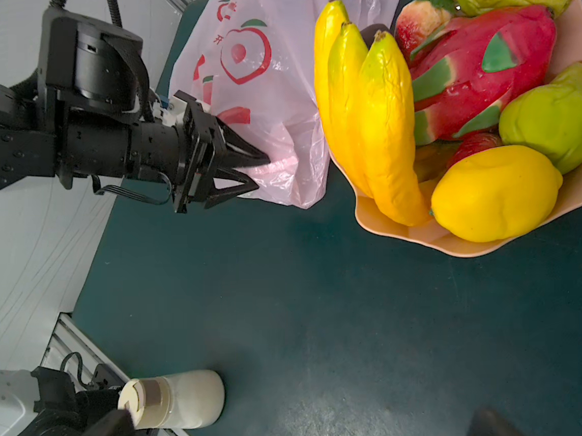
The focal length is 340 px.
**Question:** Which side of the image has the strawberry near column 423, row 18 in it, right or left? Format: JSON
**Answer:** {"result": "right"}

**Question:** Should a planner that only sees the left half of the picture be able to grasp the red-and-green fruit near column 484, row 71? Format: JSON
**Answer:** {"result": "no"}

